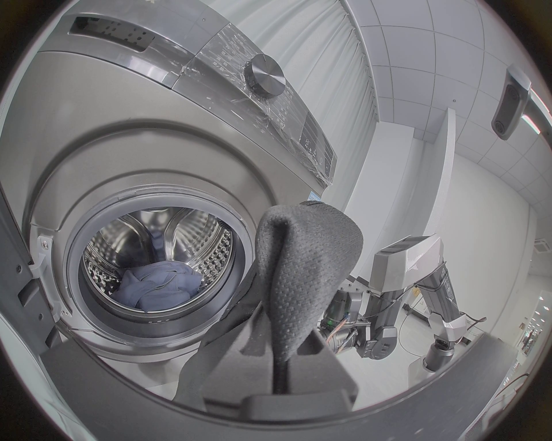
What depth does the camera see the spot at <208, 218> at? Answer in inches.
20.7 in
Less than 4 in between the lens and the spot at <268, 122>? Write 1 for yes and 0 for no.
0
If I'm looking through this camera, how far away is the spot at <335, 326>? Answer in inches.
7.1 in
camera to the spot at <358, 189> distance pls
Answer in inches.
87.8 in
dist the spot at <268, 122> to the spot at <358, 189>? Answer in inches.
98.2 in
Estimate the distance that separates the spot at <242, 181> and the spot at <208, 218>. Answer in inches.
14.7 in
